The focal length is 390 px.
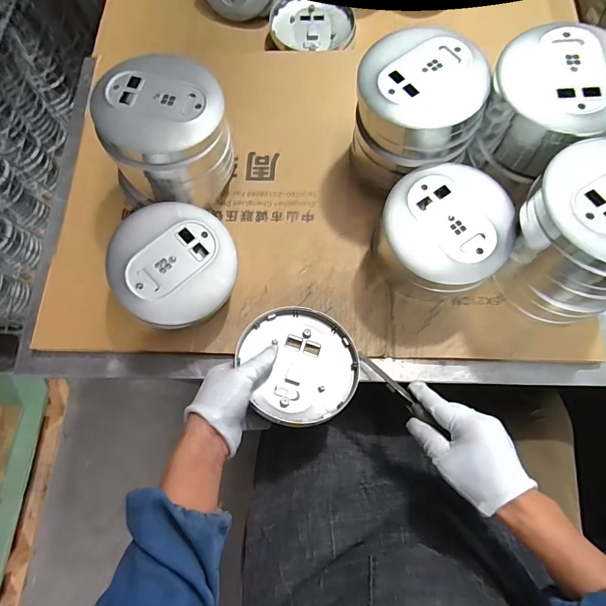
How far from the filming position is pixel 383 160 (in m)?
0.453

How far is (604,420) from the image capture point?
57.9cm

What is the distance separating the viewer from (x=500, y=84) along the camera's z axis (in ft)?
1.264

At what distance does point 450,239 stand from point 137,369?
1.257 feet

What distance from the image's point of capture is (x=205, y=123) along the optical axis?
0.407 metres

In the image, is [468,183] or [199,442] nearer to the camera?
[199,442]

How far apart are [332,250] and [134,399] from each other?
3.024 feet

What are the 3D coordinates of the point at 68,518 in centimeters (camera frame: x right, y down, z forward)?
(-62.7, 57.8, 105.0)

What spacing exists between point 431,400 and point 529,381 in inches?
5.33

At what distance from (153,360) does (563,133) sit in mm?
496

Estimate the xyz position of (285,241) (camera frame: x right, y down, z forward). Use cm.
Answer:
(-2.3, -7.7, 49.7)

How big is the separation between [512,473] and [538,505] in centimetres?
3.0

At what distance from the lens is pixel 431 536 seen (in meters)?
0.416

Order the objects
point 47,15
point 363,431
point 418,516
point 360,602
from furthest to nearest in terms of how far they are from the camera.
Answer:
point 47,15 → point 363,431 → point 418,516 → point 360,602

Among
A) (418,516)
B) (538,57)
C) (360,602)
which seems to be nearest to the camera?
(360,602)

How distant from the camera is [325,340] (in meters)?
0.459

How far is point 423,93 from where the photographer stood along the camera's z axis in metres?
0.390

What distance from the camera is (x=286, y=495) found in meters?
0.443

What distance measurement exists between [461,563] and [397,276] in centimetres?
30.3

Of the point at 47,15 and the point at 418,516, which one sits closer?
the point at 418,516

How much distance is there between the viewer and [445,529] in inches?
16.55

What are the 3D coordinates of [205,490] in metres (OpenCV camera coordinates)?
(-0.086, 0.166, 0.348)

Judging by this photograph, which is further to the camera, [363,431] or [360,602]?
[363,431]
